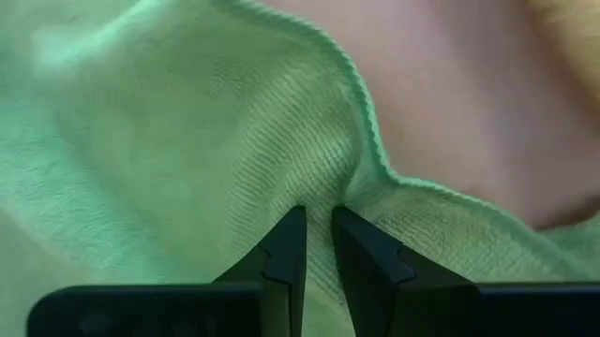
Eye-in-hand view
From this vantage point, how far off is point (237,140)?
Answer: 10.3 centimeters
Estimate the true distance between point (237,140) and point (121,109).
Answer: 4.6 centimeters
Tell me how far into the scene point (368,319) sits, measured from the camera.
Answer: 7.3 centimeters
